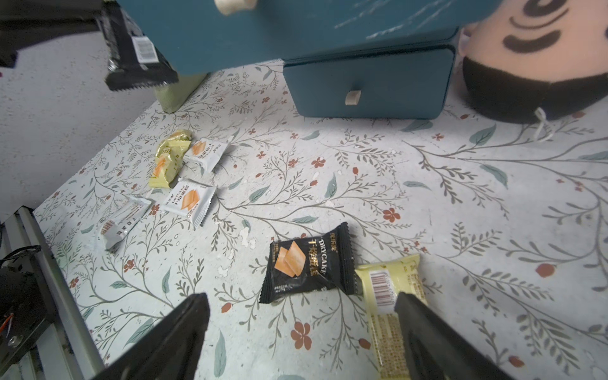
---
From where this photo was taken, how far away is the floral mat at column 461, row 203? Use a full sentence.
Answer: The camera sees the floral mat at column 461, row 203 at a depth of 18.7 cm.
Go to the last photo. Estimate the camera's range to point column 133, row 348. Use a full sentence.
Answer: The distance from the camera to point column 133, row 348 comes out to 6.5 cm.
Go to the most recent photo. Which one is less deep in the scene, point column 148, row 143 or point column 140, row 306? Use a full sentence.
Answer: Between point column 148, row 143 and point column 140, row 306, the lens is nearest to point column 140, row 306.
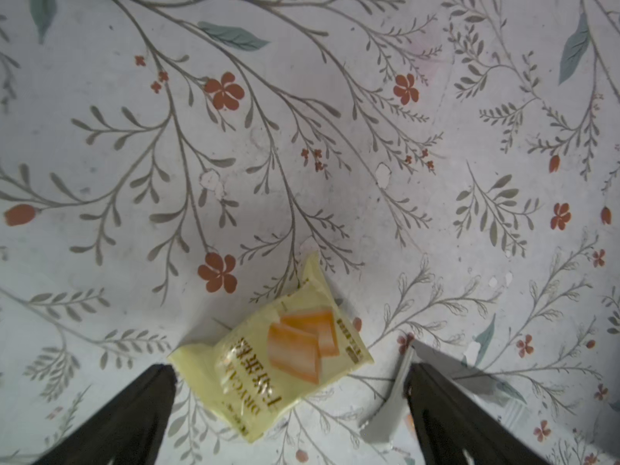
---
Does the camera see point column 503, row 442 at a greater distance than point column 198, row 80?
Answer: no
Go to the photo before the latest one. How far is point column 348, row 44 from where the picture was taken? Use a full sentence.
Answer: Point column 348, row 44 lies at roughly 9.9 cm from the camera.
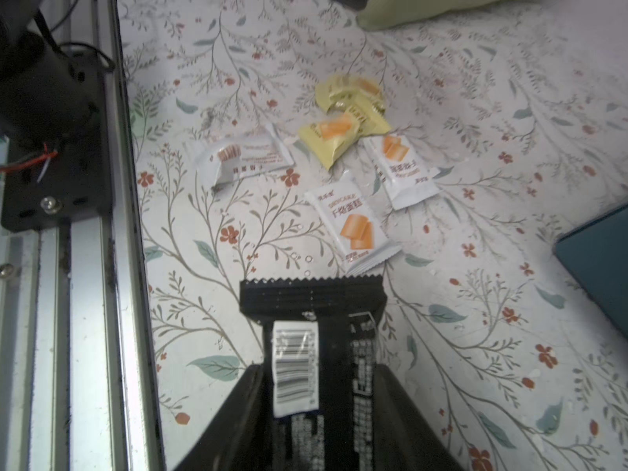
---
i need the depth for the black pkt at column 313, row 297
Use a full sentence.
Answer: In camera coordinates, the black pkt at column 313, row 297 has a depth of 8.6 cm.
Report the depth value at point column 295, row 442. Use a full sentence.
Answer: Measured from the camera, point column 295, row 442 is 7.7 cm away.
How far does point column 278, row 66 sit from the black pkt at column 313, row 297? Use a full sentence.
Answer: Going straight from the black pkt at column 313, row 297 to point column 278, row 66 covers 32.9 cm.
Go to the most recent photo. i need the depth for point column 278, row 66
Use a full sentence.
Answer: The z-distance from the camera to point column 278, row 66 is 32.9 cm.
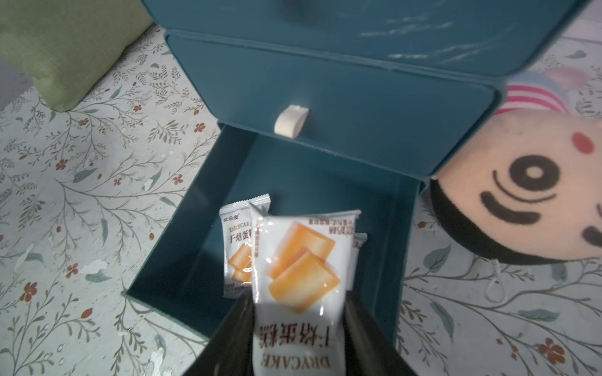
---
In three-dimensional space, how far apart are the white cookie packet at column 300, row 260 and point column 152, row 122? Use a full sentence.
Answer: The white cookie packet at column 300, row 260 and point column 152, row 122 sit about 34.8 cm from each other.
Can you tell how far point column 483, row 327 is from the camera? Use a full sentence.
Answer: Along the camera's viewing axis, point column 483, row 327 is 17.2 cm out.
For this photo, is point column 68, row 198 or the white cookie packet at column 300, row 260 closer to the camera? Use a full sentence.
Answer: Of point column 68, row 198 and the white cookie packet at column 300, row 260, the shallower in depth is the white cookie packet at column 300, row 260.
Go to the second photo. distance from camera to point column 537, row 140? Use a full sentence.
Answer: The scene depth at point column 537, row 140 is 15.7 cm.
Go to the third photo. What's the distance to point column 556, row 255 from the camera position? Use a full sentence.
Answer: The image puts point column 556, row 255 at a depth of 25.2 cm.
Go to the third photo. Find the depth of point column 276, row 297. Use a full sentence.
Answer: Point column 276, row 297 sits 8.6 cm from the camera.
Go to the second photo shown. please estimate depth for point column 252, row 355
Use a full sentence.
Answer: Relative to the camera, point column 252, row 355 sits at a depth of 10.6 cm.
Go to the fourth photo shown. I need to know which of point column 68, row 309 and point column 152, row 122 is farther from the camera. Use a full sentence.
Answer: Comparing point column 68, row 309 with point column 152, row 122, the object at greater depth is point column 152, row 122.
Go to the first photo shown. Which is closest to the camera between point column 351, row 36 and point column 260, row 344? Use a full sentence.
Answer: In the comparison between point column 351, row 36 and point column 260, row 344, the closer to the camera is point column 351, row 36.
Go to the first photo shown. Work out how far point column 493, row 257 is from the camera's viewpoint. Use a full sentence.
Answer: The z-distance from the camera to point column 493, row 257 is 15.9 cm.
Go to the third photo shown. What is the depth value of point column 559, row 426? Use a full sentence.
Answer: The distance from the camera to point column 559, row 426 is 19.2 cm.
